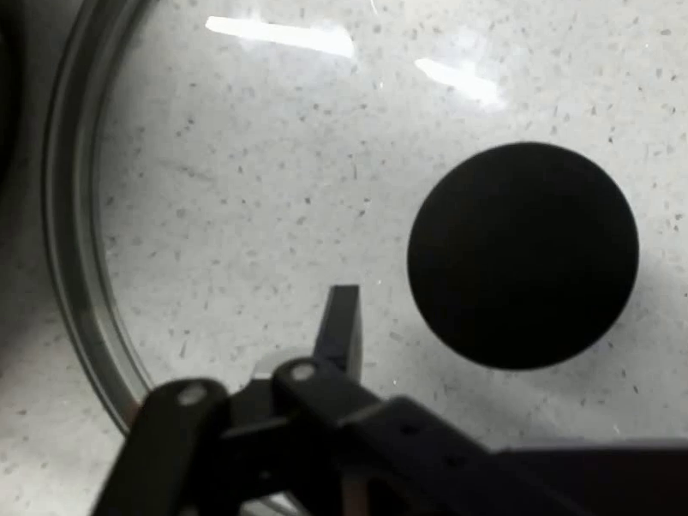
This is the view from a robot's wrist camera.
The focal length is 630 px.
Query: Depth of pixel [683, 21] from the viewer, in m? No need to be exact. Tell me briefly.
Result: 0.20 m.
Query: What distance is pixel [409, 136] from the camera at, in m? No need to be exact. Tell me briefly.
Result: Depth: 0.21 m.
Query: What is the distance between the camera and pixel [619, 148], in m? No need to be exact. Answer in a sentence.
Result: Its depth is about 0.21 m.
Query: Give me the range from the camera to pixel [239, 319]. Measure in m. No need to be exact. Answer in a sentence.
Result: I'd say 0.23 m.
